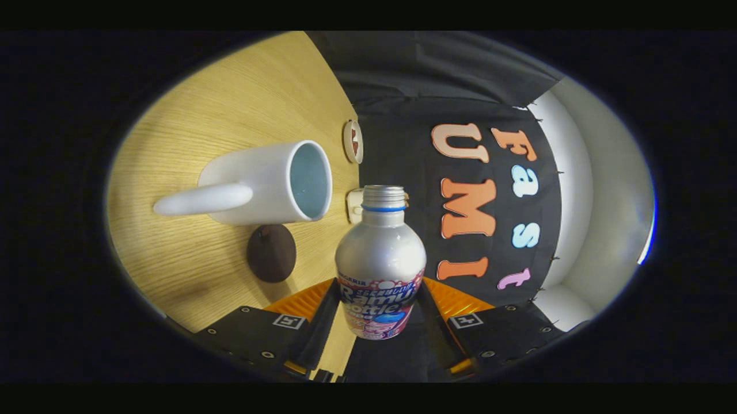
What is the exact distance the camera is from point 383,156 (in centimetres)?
73.0

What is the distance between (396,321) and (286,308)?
0.086 m

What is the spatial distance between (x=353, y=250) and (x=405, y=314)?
80 mm

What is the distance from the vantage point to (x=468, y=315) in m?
0.071

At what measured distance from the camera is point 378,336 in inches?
4.89

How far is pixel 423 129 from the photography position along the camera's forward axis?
69.9 centimetres

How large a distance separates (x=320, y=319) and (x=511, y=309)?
4.24 inches

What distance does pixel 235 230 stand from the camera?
13.6 cm

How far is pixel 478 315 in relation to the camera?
69mm

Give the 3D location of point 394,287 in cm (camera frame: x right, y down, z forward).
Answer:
(1.3, 5.6, 10.7)

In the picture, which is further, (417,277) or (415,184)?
(415,184)

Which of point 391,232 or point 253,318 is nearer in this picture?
point 253,318

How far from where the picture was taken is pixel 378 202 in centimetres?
11.1

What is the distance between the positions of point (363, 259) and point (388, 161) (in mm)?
676

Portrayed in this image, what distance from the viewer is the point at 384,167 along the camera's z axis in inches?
28.81

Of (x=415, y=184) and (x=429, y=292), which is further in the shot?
(x=415, y=184)

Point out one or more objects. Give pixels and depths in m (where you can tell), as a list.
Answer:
- white cup (265, 184)
- silver bottle (380, 259): 0.105 m
- dark brown round coaster (271, 253)
- wooden table (230, 115)

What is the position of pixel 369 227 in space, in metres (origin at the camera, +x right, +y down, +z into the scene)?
(-0.003, 0.012, 0.115)
